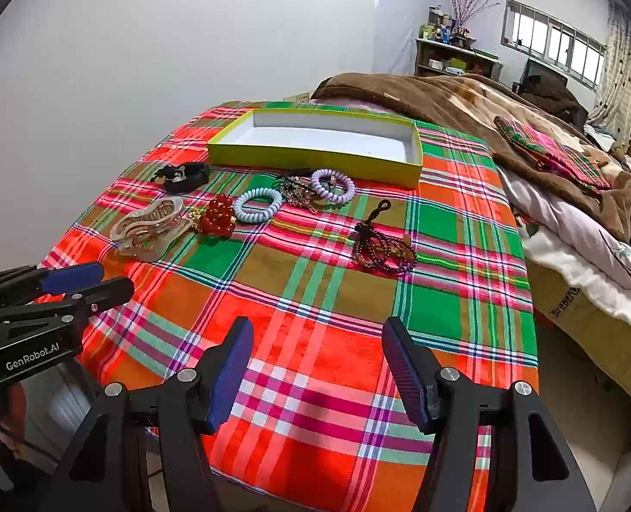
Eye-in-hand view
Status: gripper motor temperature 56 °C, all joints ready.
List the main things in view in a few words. Hair ties, hair clips, shallow box, plaid cloth, blankets, grippers
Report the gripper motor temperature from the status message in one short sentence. The gripper motor temperature is 56 °C.
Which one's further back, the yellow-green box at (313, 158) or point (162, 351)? the yellow-green box at (313, 158)
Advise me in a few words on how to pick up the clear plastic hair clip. Grip gently, avoid bending it
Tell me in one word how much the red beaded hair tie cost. Unknown
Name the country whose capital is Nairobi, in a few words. Kenya, in East Africa
